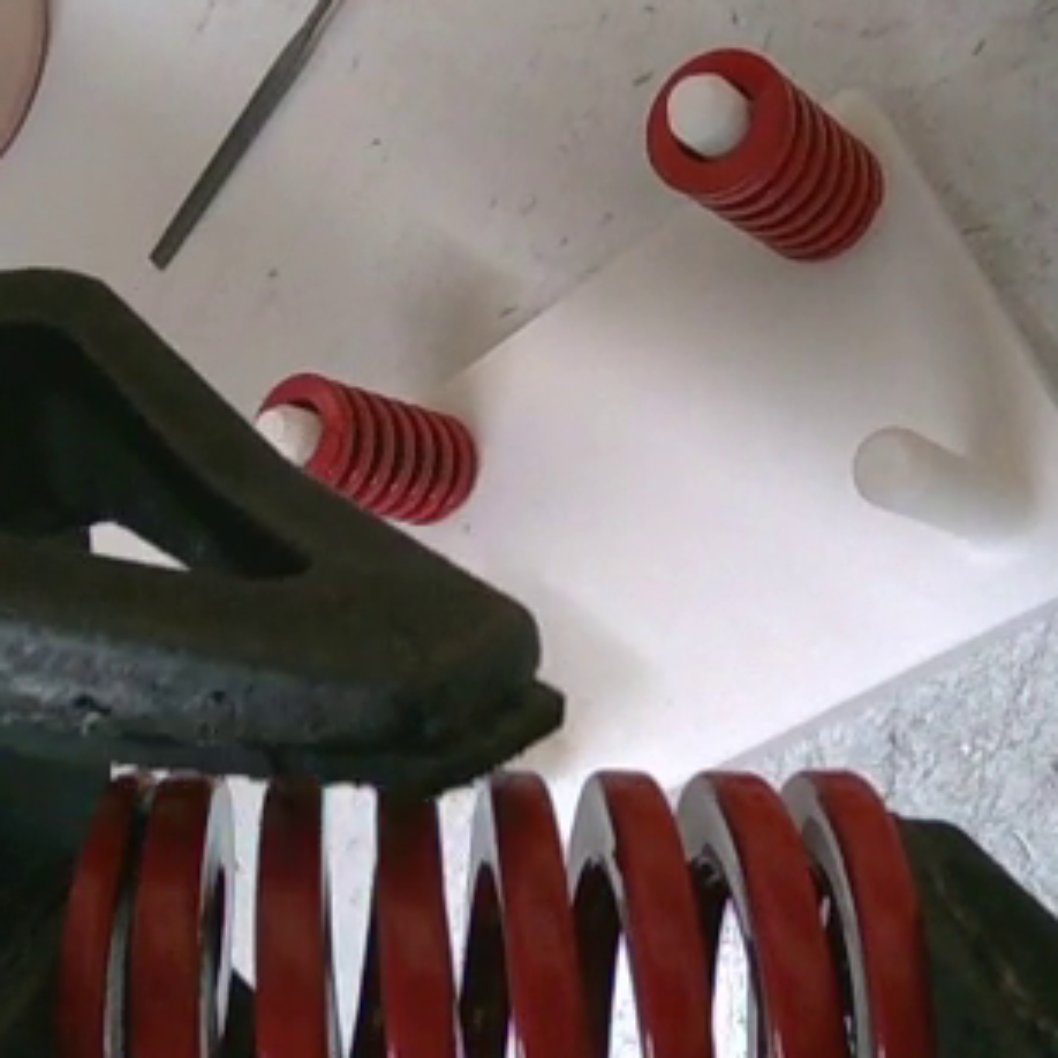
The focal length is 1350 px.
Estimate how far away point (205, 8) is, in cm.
46.2
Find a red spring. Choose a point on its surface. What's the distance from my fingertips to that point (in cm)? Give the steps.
Where the fingertips would meet: pixel (473, 900), depth ~ 9.6 cm
Red spring: pixel (796, 184), depth ~ 26.7 cm
Ahead = object depth - fingertip depth = 26.7 - 9.6 = 17.1 cm
Right of the fingertips ~ 6.6 cm
Down from the fingertips ~ -8.3 cm
Total distance = sqrt(ahead**2 + right**2 + down**2) = sqrt(17.1**2 + 6.6**2 + (-8.3)**2) = 20.1 cm
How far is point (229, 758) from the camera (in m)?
0.09
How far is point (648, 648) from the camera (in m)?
0.31
